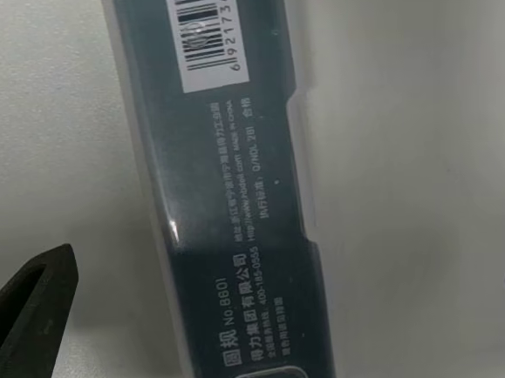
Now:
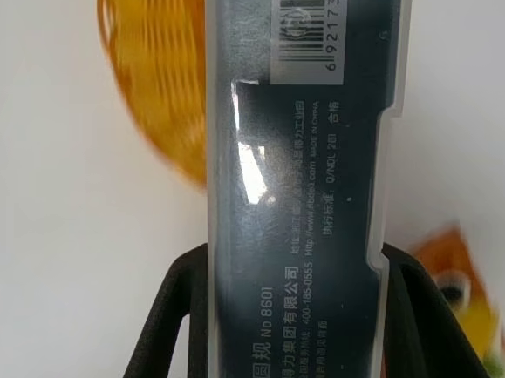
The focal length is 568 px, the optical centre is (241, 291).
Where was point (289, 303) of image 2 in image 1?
moved
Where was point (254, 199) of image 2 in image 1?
moved
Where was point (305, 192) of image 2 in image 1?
moved
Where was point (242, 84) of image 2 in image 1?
moved
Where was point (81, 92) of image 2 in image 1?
out of view
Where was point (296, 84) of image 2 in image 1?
moved
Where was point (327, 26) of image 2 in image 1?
moved
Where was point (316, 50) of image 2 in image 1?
moved
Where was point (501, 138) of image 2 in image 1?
out of view
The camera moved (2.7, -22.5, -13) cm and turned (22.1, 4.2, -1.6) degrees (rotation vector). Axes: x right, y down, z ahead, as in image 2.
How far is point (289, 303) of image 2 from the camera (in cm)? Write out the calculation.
In image 1: it moved, so can't triangulate
Estimated depth ≈ 11.0 cm
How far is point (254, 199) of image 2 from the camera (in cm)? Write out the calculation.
In image 1: it moved, so can't triangulate
Estimated depth ≈ 10.4 cm
